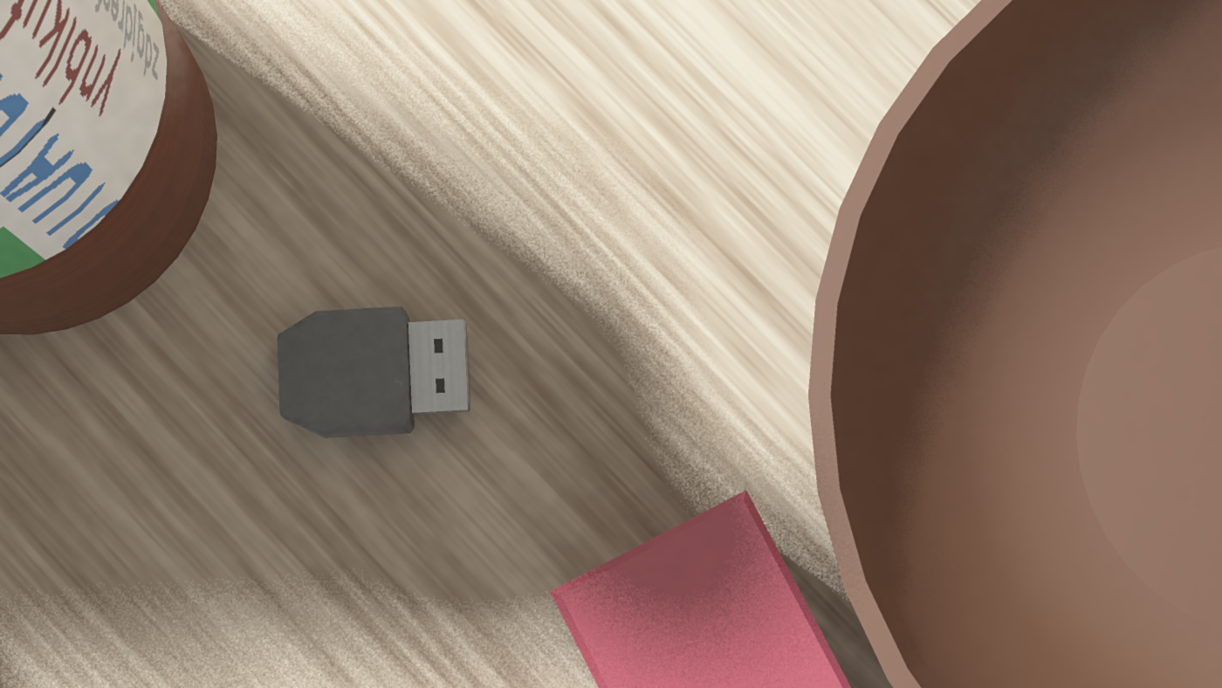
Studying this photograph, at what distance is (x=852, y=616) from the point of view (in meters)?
0.333

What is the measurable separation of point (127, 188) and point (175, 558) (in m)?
0.063

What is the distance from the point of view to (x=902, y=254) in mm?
314

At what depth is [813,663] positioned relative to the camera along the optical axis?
0.953 ft

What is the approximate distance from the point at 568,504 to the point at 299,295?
53 mm

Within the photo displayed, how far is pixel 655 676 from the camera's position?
0.953 ft

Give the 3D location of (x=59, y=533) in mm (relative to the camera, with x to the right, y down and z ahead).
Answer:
(-85, 29, 336)

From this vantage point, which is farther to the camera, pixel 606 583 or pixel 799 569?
pixel 799 569

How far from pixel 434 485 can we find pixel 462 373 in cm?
1.8

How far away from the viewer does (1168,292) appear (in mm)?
338

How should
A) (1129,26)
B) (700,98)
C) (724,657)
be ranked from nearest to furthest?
(724,657) → (1129,26) → (700,98)

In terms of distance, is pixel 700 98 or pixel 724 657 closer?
pixel 724 657

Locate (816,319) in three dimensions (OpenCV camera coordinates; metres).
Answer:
(0.028, -0.003, 0.294)

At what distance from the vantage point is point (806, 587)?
1.096 feet

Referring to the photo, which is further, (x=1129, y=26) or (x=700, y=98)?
(x=700, y=98)

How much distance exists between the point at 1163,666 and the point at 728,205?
9.7cm

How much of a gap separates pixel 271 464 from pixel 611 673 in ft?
0.246

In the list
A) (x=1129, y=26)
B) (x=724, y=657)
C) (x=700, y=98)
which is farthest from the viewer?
(x=700, y=98)

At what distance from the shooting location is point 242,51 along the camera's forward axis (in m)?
0.349

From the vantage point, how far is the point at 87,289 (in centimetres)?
32.5

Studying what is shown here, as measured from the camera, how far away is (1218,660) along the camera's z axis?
0.327 meters

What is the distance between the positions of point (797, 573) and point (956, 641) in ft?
0.111

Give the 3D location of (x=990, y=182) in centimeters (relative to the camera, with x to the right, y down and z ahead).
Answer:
(5.6, -2.4, 32.4)
